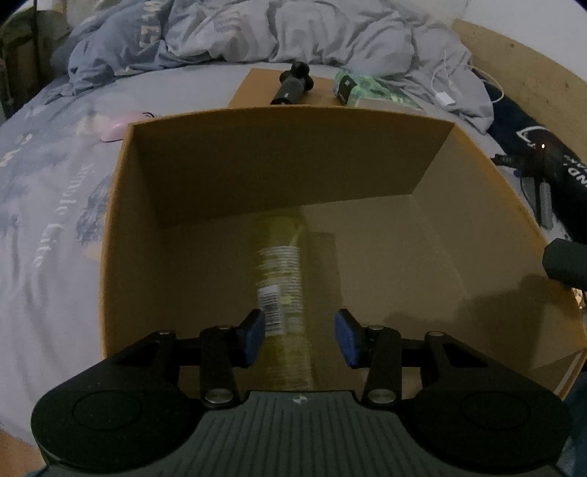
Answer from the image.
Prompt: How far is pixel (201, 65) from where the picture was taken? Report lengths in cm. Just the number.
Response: 56.5

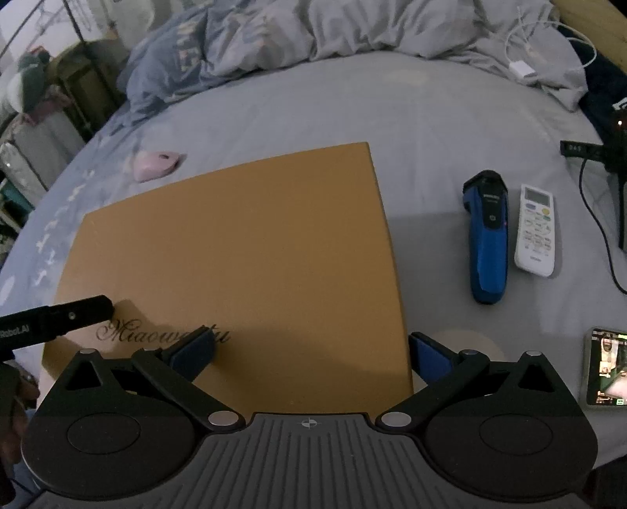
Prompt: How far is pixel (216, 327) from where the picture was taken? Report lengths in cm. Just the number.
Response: 13.5

